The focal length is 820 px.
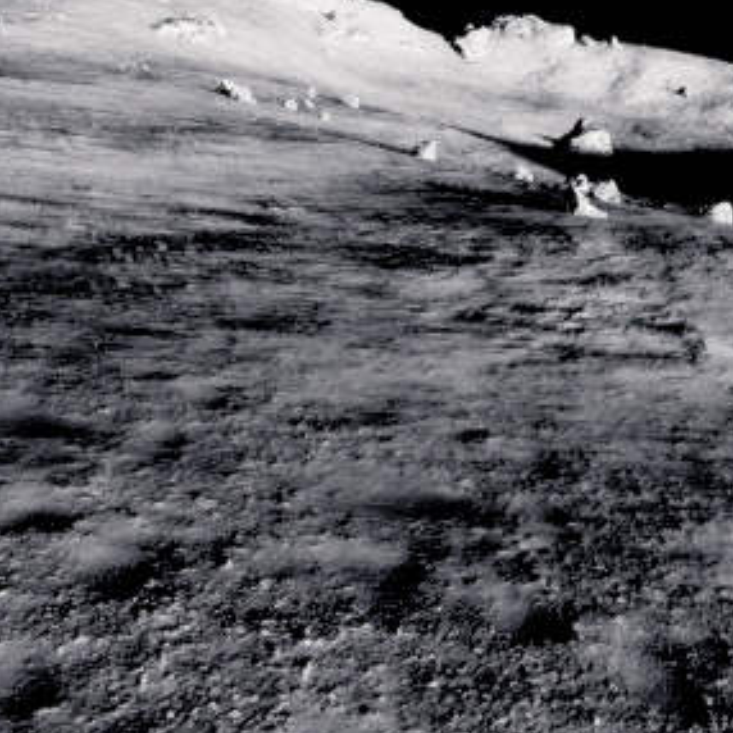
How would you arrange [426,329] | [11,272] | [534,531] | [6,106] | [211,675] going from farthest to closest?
[6,106]
[426,329]
[11,272]
[534,531]
[211,675]

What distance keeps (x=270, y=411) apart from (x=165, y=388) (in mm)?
1366

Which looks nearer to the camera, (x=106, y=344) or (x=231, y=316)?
(x=106, y=344)

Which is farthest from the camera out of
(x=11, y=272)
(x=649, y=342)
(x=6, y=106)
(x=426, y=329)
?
(x=6, y=106)

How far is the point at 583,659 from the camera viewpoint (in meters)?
6.65

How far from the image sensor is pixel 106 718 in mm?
4847

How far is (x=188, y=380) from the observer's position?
420 inches

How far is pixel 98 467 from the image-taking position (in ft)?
25.5

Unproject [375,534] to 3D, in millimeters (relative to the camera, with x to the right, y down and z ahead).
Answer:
(42, 1500, 7815)

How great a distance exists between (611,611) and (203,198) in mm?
20521

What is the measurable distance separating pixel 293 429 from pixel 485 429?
2.89 m

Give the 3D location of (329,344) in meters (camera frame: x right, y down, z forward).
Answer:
(-0.67, -0.42, 13.76)

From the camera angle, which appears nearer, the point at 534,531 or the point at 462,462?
the point at 534,531

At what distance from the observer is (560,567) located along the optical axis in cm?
803

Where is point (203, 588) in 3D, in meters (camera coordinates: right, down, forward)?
(-1.26, 1.65, 6.33)

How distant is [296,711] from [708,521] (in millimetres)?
6279

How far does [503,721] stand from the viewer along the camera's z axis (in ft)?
18.8

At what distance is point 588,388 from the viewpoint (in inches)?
577

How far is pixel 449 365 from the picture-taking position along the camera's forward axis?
46.6 feet

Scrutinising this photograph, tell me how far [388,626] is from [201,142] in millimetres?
34428

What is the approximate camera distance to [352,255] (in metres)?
21.8

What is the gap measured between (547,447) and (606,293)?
12119mm

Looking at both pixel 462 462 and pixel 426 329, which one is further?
pixel 426 329
